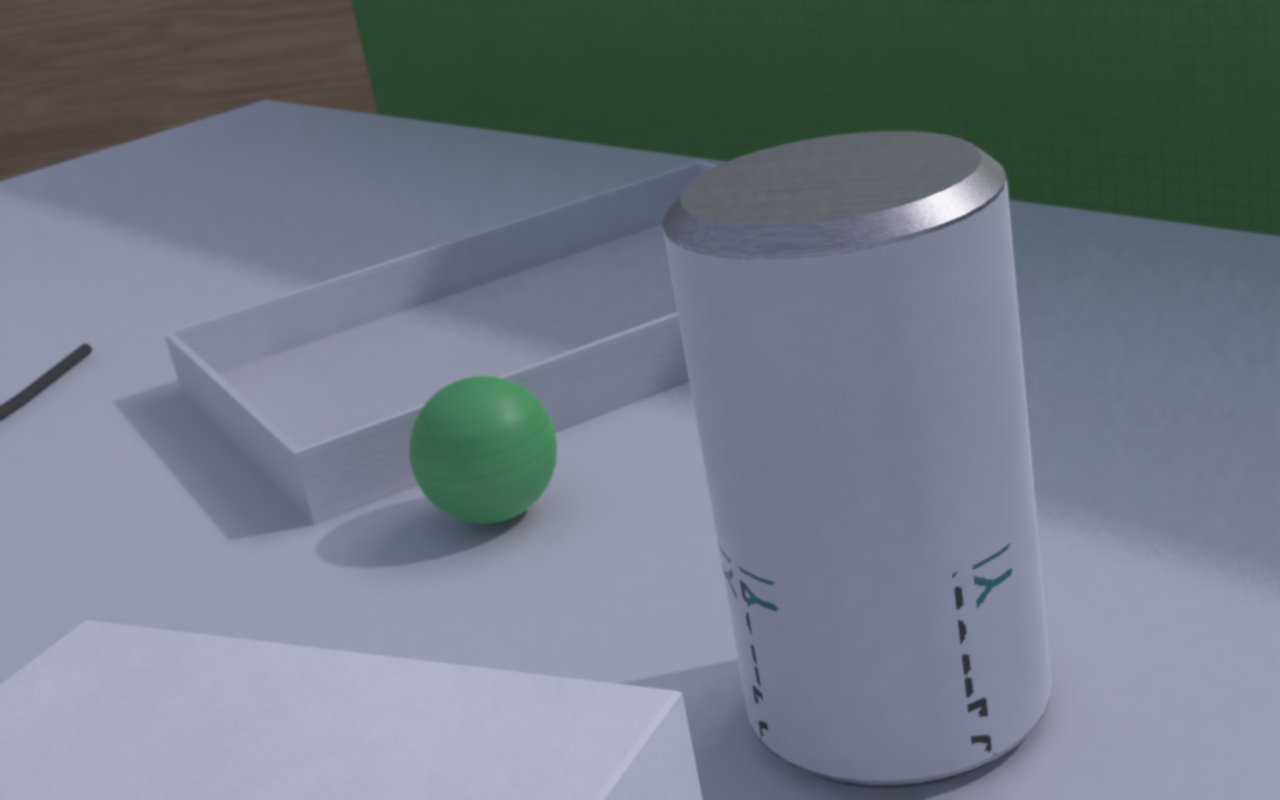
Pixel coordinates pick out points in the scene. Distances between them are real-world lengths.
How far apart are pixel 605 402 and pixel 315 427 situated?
0.104 m

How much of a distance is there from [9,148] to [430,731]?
432.0 cm

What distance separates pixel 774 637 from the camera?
33.1cm

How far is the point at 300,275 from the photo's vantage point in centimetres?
75.4

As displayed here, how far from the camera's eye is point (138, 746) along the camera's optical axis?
0.856 feet

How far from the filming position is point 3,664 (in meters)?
0.455

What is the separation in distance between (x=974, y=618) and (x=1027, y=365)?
0.705 feet

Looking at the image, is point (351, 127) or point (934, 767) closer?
point (934, 767)

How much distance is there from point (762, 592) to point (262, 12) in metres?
3.791

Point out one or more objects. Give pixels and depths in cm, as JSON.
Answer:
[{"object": "ball", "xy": [483, 449], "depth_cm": 45.9}, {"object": "tray", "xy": [441, 339], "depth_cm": 63.1}]

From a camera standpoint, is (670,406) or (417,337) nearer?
(670,406)

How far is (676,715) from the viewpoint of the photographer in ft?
0.815

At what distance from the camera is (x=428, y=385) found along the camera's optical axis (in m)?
0.588

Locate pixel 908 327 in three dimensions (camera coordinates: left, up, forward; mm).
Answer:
(-48, 13, 296)

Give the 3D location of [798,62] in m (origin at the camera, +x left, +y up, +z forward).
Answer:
(-0.084, 0.179, 0.876)

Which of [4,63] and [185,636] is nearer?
[185,636]

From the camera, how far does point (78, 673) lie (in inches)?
11.28

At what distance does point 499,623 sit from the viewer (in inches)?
16.88
